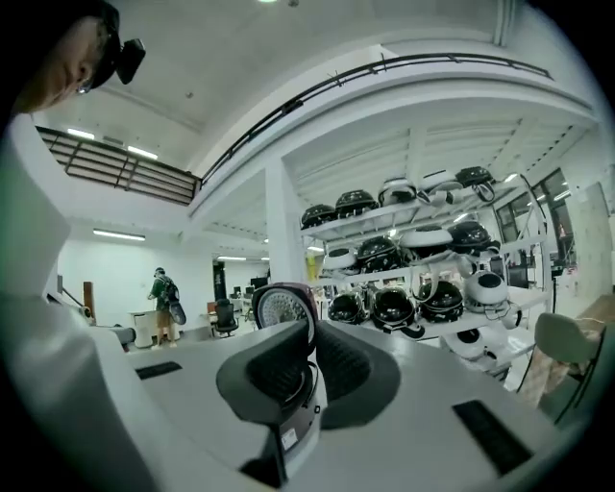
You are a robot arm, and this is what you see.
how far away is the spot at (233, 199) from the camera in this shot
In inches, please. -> 75.0 inches or so.
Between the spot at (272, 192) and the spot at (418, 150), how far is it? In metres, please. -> 1.897 metres
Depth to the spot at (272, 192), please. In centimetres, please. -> The camera is 129.7 centimetres from the spot at (272, 192).
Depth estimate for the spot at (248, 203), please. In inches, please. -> Looks like 99.3 inches.
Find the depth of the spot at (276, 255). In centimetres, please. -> The spot at (276, 255) sits about 119.3 centimetres away.
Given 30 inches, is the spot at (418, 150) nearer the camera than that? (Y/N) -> N.
